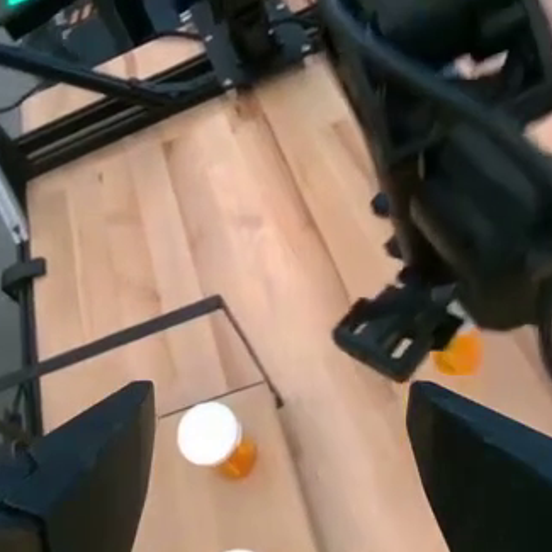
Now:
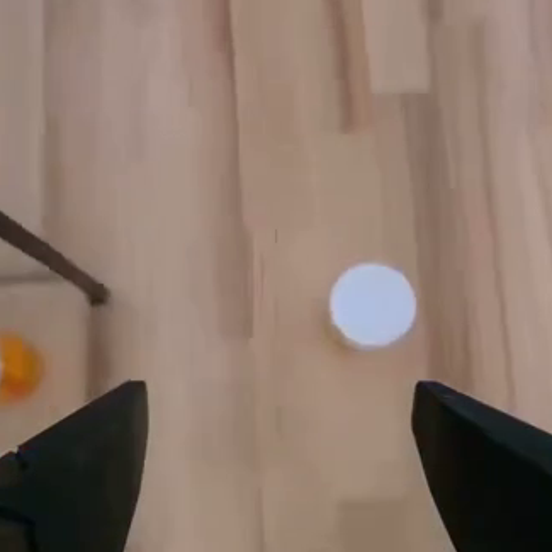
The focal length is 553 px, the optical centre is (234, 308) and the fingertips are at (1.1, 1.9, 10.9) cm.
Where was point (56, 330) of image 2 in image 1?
[260, 423]
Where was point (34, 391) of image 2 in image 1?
[254, 468]
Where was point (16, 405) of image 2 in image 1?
[242, 481]
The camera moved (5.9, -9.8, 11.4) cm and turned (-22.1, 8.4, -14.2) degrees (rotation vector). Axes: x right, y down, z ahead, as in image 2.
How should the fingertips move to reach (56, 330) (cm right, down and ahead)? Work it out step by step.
Match in image 1: (260, 423)
Lens distortion: small
Without the rotation = (260, 423) rotated by (22.1, -8.4, 14.2) degrees = (176, 201)
Shift in y = 201 - 330 = -129 px
Pixels from centre = 201 - 308 = -107 px
Depth = (focal length * move down - pixels from centre * move ahead) / shift = (553 * (-9.8) - (-107) * 11.4) / (-129) = (-5419.4 - (-1219.8)) / (-129) = -4199.6 / (-129) = 32.6 cm
Right of the camera = (x - centre x) * depth / focal length = (56 - 234) * 32.6 / 553 = -10.5 cm
Down from the camera = (y - centre y) * depth / focal length = (330 - 308) * 32.6 / 553 = 1.3 cm
Offset = (right, down, depth) - fingertips = (-10.5, 1.3, 32.6) - (1.1, 1.9, 10.9) = (-11.6, -0.6, 21.7) cm
If I closed now, would that point be between the fingertips? no
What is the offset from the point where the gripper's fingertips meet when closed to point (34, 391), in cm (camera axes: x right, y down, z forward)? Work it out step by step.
Match in image 1: (254, 468)
Lens distortion: small
Without the rotation = (254, 468) rotated by (22.1, -8.4, 14.2) degrees = (160, 242)
Shift in y = 242 - 391 = -149 px
Pixels from centre = 242 - 308 = -66 px
Depth = (focal length * move down - pixels from centre * move ahead) / shift = (553 * (-9.8) - (-66) * 11.4) / (-149) = (-5419.4 - (-752.4)) / (-149) = -4667 / (-149) = 31.3 cm
Right of the camera = (x - centre x) * depth / focal length = (34 - 234) * 31.3 / 553 = -11.3 cm
Down from the camera = (y - centre y) * depth / focal length = (391 - 308) * 31.3 / 553 = 4.7 cm
Offset = (right, down, depth) - fingertips = (-11.3, 4.7, 31.3) - (1.1, 1.9, 10.9) = (-12.4, 2.8, 20.4) cm
If I closed now, would that point be between the fingertips? no
